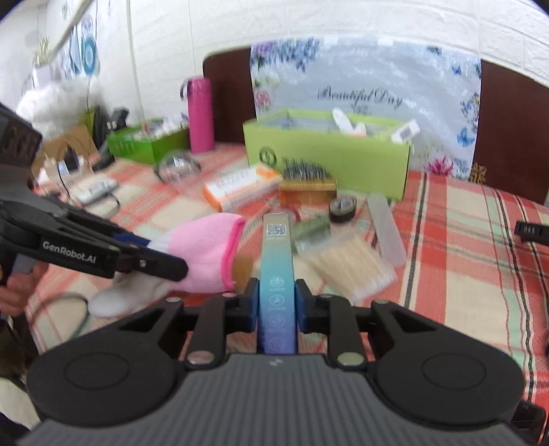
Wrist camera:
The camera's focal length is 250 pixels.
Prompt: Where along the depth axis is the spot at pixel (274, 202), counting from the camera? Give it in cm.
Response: 38

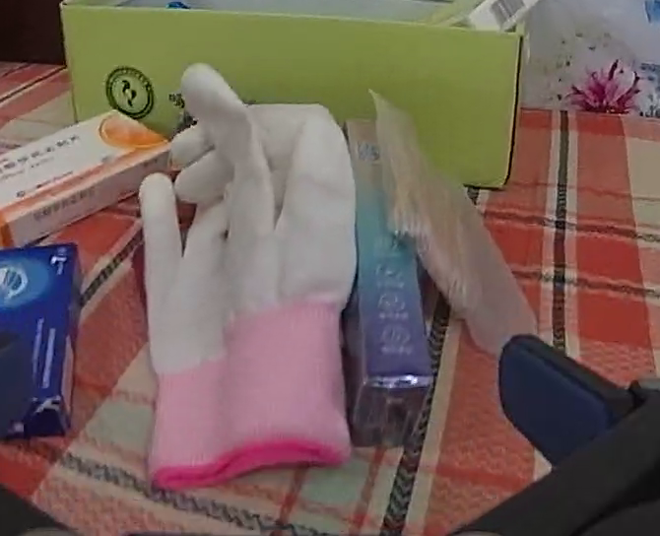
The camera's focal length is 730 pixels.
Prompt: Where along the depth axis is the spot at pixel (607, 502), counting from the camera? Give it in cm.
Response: 7

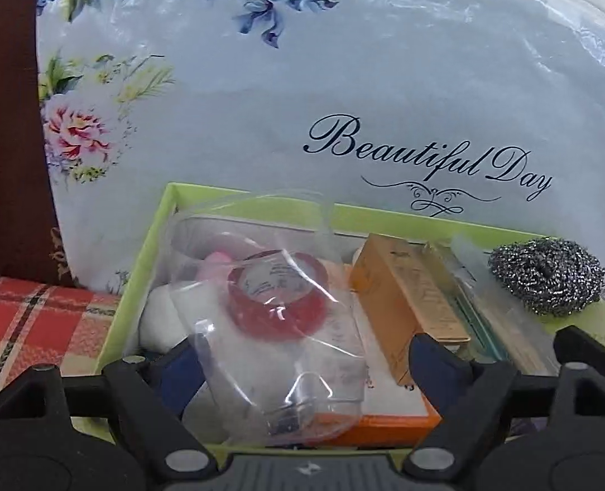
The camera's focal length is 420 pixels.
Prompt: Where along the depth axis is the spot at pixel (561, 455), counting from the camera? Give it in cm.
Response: 5

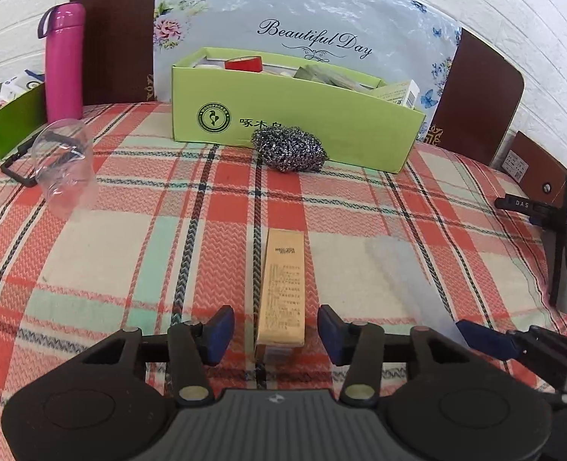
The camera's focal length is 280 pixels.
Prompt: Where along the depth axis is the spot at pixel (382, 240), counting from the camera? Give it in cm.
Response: 24

